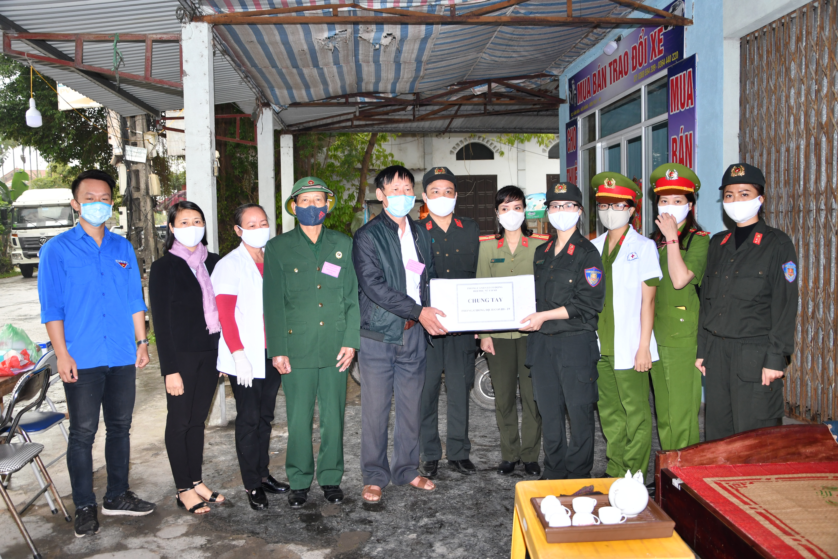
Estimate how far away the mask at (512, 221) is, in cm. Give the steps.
Edge pixels: (497, 217), (525, 217)
Physical size ≈ 15.5 cm
Size in pixels = 525 − 497 = 28 px
Focal length ≈ 720 px
Depth = focal length × physical size ÷ size in pixels = 720 × 15.5 ÷ 28 = 398.6 cm
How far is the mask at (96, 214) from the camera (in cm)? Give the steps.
Edge pixels: (80, 214), (111, 214)
Physical size ≈ 15.0 cm
Size in pixels = 111 − 80 = 31 px
Depth = focal length × physical size ÷ size in pixels = 720 × 15.0 ÷ 31 = 348.4 cm
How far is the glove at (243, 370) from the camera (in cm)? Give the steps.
Edge pixels: (240, 349), (247, 387)
Physical size ≈ 19.4 cm
Size in pixels = √((247 − 240)² + (387 − 349)²) = 39 px
Depth = focal length × physical size ÷ size in pixels = 720 × 19.4 ÷ 39 = 358.2 cm
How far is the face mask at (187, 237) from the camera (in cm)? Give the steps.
Edge pixels: (173, 233), (205, 230)
Physical size ≈ 16.3 cm
Size in pixels = √((205 − 173)² + (233 − 230)²) = 32 px
Depth = focal length × physical size ÷ size in pixels = 720 × 16.3 ÷ 32 = 366.8 cm
